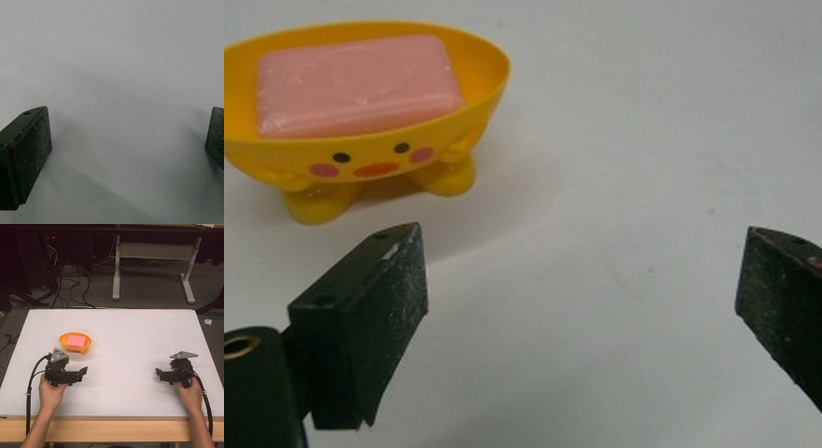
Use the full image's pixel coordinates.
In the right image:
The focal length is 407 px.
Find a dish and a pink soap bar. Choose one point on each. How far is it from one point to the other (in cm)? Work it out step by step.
Dish: pixel (346, 148), depth ≈ 14.2 cm
Pink soap bar: pixel (357, 84), depth ≈ 15.7 cm
Gap in the image plane ≈ 2.8 cm
Depth gap = 15.7 - 14.2 = 1.5 cm
Straight-line distance = √(gap in the image plane² + depth gap²) = √(2.8² + 1.5²) = 3.2 cm
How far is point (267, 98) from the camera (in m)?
0.149
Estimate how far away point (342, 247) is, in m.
0.178
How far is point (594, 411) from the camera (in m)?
0.151
